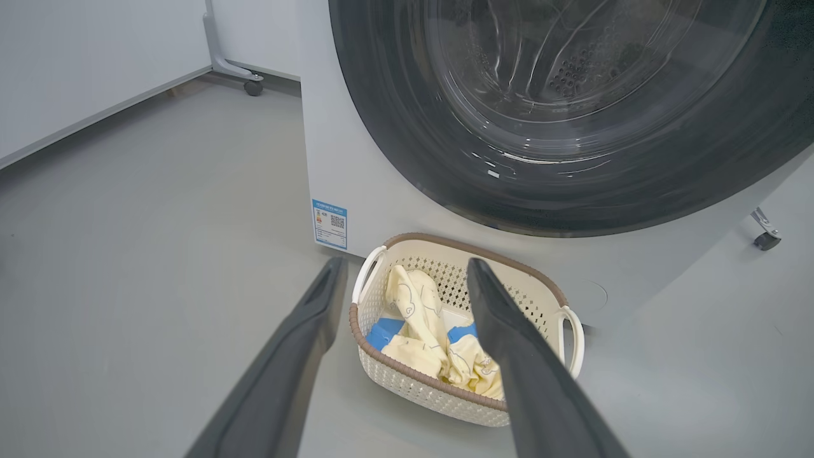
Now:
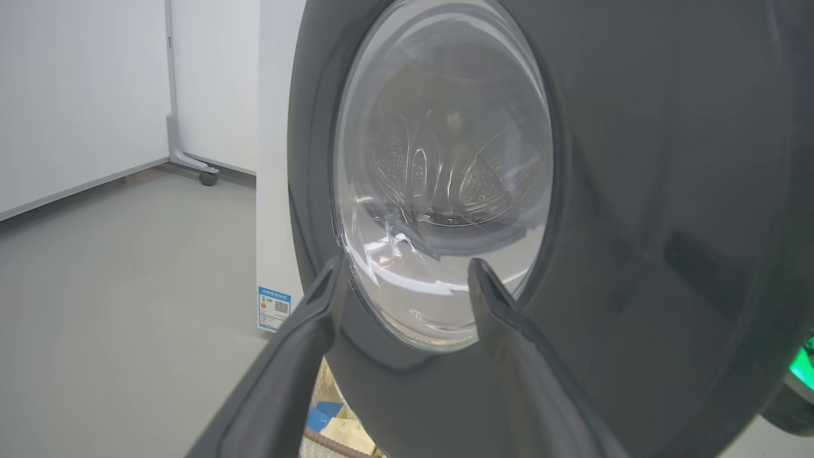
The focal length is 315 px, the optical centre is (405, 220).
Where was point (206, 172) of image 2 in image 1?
[251, 80]
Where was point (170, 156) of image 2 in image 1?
[213, 65]
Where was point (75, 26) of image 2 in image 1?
out of view
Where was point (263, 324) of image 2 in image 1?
[320, 238]
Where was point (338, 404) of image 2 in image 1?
[400, 321]
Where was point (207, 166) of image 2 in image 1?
[251, 74]
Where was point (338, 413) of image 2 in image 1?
[400, 330]
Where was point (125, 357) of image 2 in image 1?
[191, 268]
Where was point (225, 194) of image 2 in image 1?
[271, 104]
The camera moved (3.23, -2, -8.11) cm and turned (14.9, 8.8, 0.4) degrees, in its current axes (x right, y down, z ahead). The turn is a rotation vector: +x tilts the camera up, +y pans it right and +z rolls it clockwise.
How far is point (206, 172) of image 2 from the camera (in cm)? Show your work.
Same point in image 1: (251, 80)
Lens distortion: small
With the camera's turn undone = (251, 80) rotated by (-14.9, -8.8, -0.4) degrees = (200, 163)
Parallax in y = 163 - 172 = -9 px, too small to triangulate
Depth by eye ~ 119.4 cm
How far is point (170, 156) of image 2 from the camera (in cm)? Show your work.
Same point in image 1: (213, 65)
Lens distortion: small
With the camera's turn undone = (213, 65) rotated by (-14.9, -8.8, -0.4) degrees = (161, 148)
Parallax in x = 161 - 170 = -9 px, too small to triangulate
Depth by eye ~ 113.0 cm
